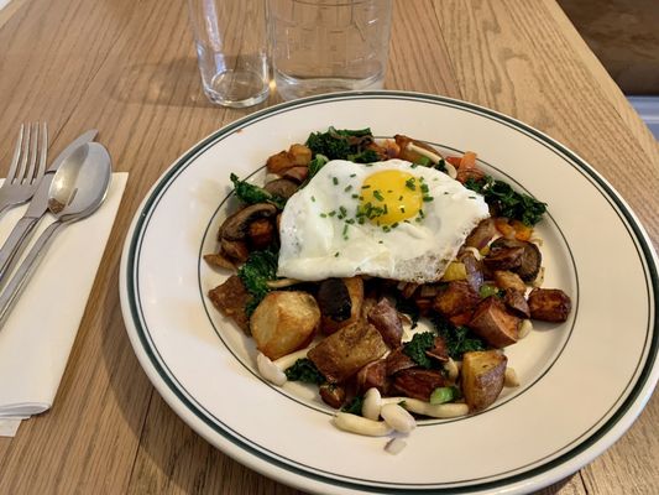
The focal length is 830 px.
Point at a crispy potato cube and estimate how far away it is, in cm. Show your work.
Pixel: (284, 322)
Endpoints: (256, 345), (313, 298)
Size in the image = sqrt((313 - 256)^2 + (345 - 298)^2) = 74 px
True size: about 3.5 cm
Depth = focal length * true size / size in the image = 830 * 3.5 / 74 = 39.3 cm
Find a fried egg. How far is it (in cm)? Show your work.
Pixel: (376, 222)
Endpoints: (280, 234), (487, 209)
Size in the image = sqrt((487 - 280)^2 + (234 - 209)^2) = 209 px
True size: about 10.9 cm
Depth = focal length * true size / size in the image = 830 * 10.9 / 209 = 43.3 cm
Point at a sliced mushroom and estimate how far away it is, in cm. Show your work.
Pixel: (244, 220)
Endpoints: (219, 236), (272, 204)
Size in the image = sqrt((272 - 219)^2 + (236 - 204)^2) = 62 px
True size: about 3.3 cm
Depth = focal length * true size / size in the image = 830 * 3.3 / 62 = 44.2 cm
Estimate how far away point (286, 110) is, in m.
0.500
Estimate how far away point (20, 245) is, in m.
0.424
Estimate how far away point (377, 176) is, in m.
0.445
